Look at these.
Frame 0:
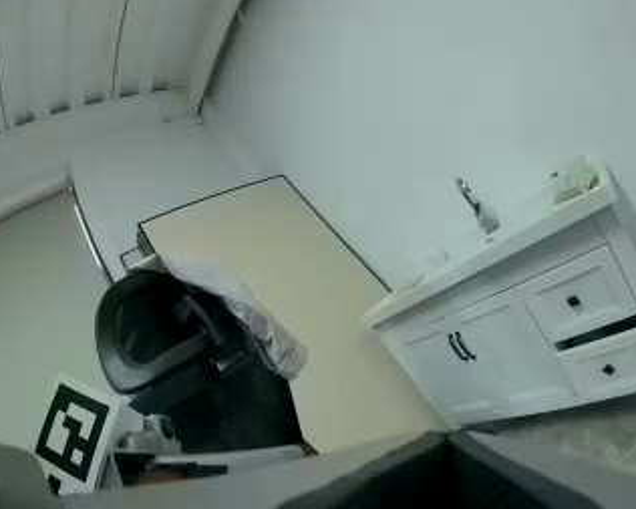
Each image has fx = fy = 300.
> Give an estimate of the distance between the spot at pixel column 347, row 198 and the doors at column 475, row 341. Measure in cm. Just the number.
109
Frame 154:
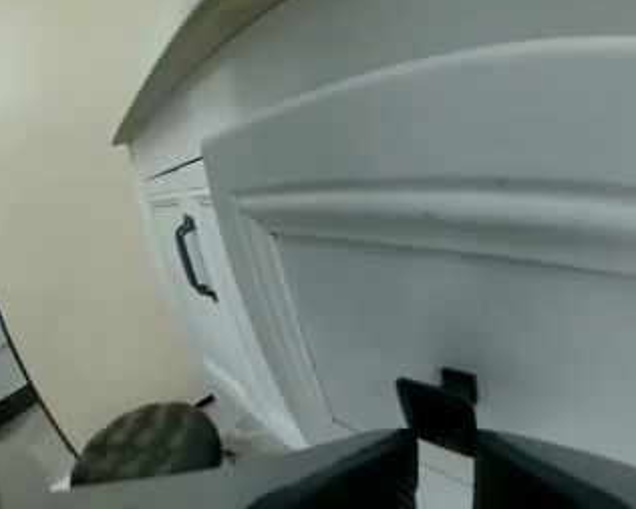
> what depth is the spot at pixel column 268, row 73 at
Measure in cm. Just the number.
22
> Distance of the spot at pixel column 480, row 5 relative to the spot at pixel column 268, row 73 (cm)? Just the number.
16
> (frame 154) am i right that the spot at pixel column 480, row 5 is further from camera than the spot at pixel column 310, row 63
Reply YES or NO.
NO
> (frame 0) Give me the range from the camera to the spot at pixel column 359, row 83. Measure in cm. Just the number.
140
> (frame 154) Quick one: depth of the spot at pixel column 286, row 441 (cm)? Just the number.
53
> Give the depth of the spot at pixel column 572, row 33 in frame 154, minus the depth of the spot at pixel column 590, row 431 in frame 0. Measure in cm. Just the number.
-58
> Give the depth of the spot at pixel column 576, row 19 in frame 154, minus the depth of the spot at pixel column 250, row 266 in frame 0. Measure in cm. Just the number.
-156
